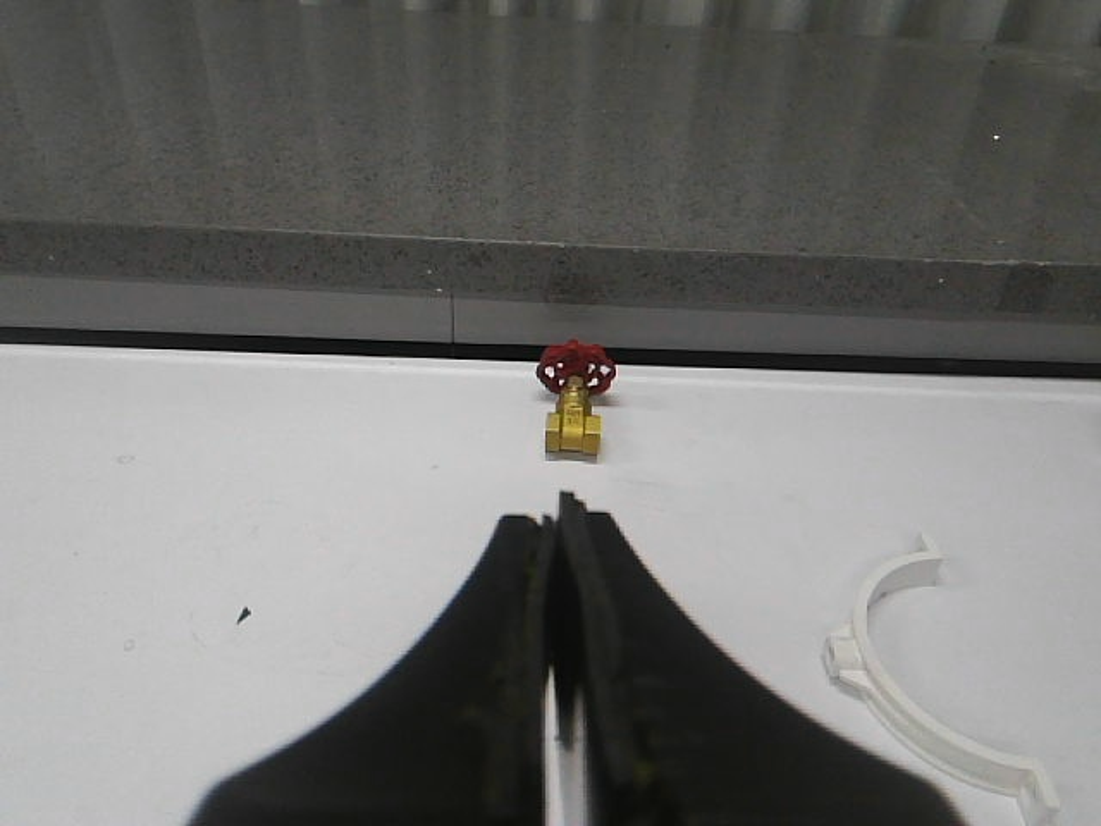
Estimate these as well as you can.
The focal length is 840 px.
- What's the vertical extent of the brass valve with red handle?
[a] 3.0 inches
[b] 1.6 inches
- [b] 1.6 inches
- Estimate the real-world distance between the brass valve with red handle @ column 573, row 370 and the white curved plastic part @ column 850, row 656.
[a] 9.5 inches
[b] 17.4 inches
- [a] 9.5 inches
